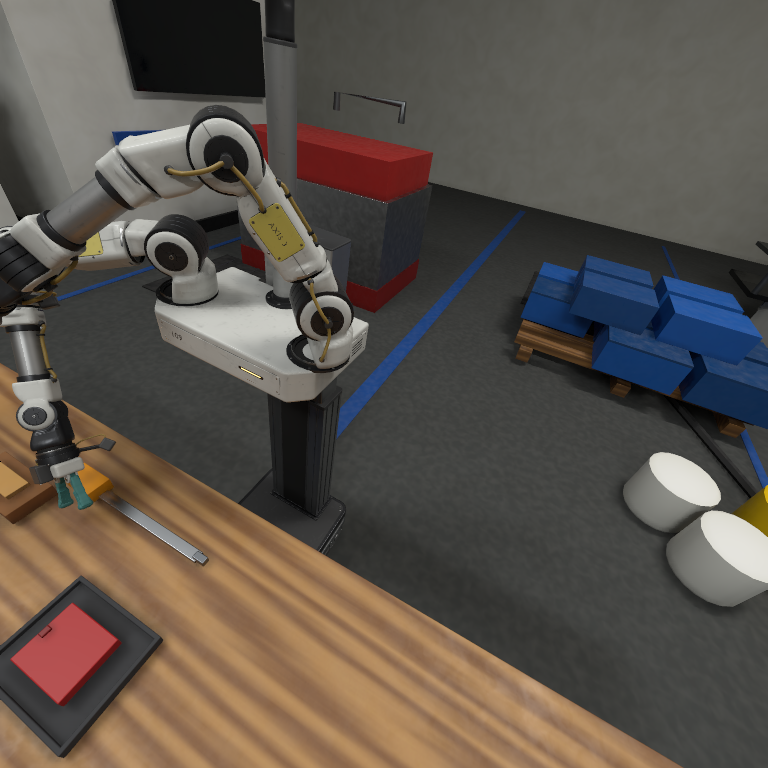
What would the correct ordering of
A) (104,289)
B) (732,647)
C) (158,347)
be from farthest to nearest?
(104,289) > (158,347) > (732,647)

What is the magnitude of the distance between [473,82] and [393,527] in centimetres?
852.2

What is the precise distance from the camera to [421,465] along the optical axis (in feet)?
6.94

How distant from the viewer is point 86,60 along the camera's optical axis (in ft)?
9.32

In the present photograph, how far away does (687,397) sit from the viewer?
2.56m

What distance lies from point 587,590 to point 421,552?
78.3 centimetres

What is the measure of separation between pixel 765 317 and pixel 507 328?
2752mm

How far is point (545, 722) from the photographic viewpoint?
647 millimetres

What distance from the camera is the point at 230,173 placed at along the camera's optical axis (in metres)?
0.46

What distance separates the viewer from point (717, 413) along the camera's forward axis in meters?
2.74

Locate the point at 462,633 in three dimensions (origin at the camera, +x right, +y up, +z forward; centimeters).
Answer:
(32.1, -102.0, 148.8)

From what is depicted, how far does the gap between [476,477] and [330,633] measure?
5.031 feet

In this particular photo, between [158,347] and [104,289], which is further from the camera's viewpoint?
[104,289]

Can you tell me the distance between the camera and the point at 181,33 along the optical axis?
328.3cm

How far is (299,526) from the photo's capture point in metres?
1.49

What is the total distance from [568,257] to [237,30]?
489.5cm

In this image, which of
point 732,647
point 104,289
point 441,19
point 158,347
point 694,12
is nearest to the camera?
point 732,647

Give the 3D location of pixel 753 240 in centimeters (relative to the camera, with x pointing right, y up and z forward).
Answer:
(656.8, 255.1, 646.8)

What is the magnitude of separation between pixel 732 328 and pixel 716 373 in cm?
32.8

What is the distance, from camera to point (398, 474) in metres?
2.05

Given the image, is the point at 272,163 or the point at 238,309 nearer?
the point at 272,163

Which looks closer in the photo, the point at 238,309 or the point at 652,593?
the point at 238,309

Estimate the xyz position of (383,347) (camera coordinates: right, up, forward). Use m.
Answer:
(-0.004, 0.300, 2.990)
